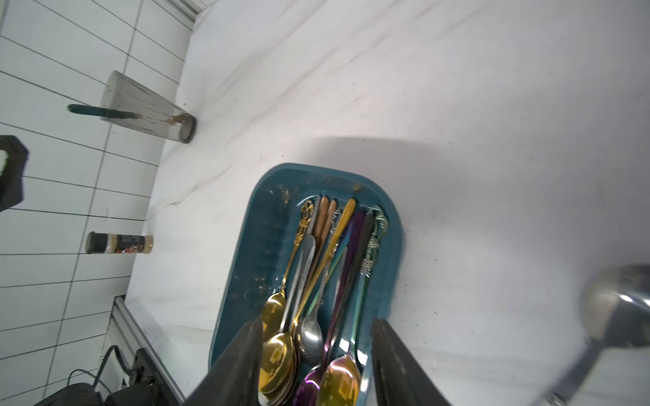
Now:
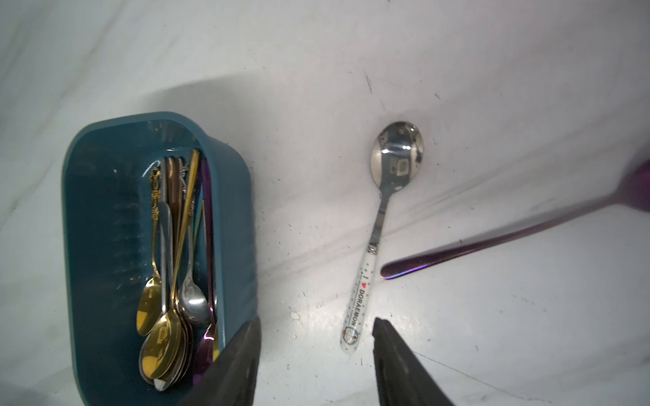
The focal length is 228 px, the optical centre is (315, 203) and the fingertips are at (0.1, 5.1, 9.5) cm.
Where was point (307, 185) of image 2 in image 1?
[473, 281]
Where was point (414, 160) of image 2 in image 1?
out of view
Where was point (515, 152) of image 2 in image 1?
out of view
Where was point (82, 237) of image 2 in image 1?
[247, 244]
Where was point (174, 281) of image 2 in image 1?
[299, 309]
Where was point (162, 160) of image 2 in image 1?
[318, 197]
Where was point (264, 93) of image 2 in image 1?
[443, 167]
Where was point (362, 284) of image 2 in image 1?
out of view
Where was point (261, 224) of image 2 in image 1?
[400, 296]
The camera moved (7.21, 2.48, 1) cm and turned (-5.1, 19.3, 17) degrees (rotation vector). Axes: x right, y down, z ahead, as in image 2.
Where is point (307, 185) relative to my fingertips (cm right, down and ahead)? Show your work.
Match in image 1: (473, 281)
Lens distortion: small
Without the rotation = (473, 281) rotated by (5.1, -19.3, -17) degrees = (387, 218)
Parallax in x = 387 - 307 = 80 px
Pixels from centre = 387 - 315 = 72 px
Depth = (focal length * move right - pixels from centre * move ahead) / parallax = (228 * 7.21 - 72 * 1) / 80 = (1643.88 - 72) / 80 = 1571.88 / 80 = 19.6 cm
Right of the camera = (x - centre x) * depth / focal length = (307 - 315) * 19.6 / 228 = -0.7 cm
Down from the camera = (y - centre y) * depth / focal length = (185 - 203) * 19.6 / 228 = -1.5 cm
Offset = (right, down, depth) - fingertips = (-0.7, -1.5, 19.6) - (0.1, 5.1, 9.5) = (-0.8, -6.6, 10.1) cm
Between the fingers? no
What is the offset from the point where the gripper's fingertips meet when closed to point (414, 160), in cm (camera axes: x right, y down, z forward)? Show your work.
Match in image 1: out of view, so can't triangulate
Estimated depth: about 16.3 cm
Right of the camera: about 7.1 cm
Down from the camera: about -2.9 cm
Offset = (right, down, depth) - fingertips = (7.1, -2.9, 16.3) - (0.1, 5.1, 9.5) = (7.0, -8.0, 6.8) cm
Between the fingers? no
